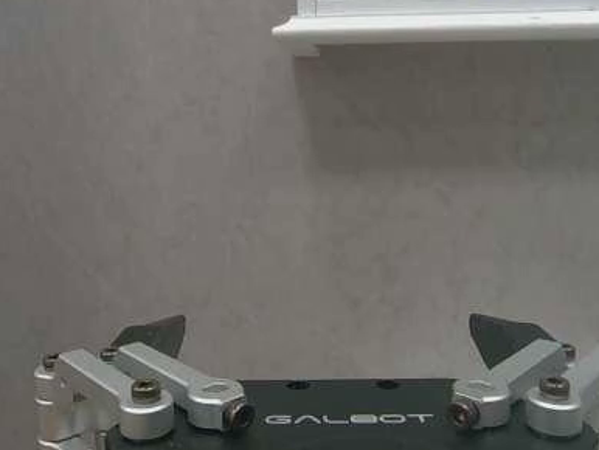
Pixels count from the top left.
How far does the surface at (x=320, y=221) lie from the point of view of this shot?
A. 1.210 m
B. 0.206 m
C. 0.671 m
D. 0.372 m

C

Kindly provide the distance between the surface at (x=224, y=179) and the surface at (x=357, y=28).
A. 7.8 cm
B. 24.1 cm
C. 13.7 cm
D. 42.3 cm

B

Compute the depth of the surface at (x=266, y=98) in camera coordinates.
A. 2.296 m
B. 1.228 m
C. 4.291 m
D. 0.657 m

D

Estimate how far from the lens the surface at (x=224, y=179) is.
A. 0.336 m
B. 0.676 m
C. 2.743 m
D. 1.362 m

B

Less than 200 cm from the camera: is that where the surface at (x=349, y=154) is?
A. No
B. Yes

B

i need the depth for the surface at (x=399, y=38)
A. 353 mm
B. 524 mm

B

